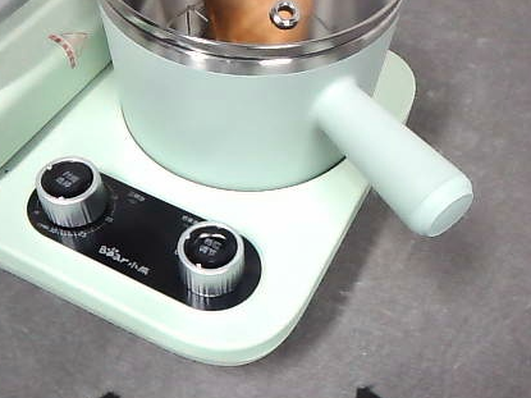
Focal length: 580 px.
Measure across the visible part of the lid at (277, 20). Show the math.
True size ≈ 13.0 cm
Opposite edges: (114, 20), (393, 20)
Size in the image = 393 - 114 = 279 px
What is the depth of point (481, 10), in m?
0.51
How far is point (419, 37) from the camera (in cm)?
49.0
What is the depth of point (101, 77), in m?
0.37
